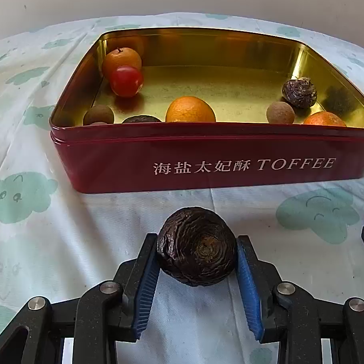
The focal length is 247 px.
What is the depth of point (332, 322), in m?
0.06
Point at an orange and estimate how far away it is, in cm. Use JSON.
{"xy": [324, 119], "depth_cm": 16.8}
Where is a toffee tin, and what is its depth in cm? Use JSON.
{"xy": [219, 163], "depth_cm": 14.0}
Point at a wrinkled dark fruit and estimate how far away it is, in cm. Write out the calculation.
Position in the image: (196, 251)
Edges: (156, 248), (236, 244)
Size in pixels = √((236 - 156)² + (248 - 244)²) = 80 px
Actual size ≈ 3.6 cm
Depth = focal length · actual size / size in pixels = 247 · 3.6 / 80 = 11.1 cm
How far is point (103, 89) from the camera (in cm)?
22.5
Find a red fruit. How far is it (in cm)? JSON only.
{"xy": [126, 81], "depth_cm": 20.1}
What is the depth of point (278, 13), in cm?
54.3
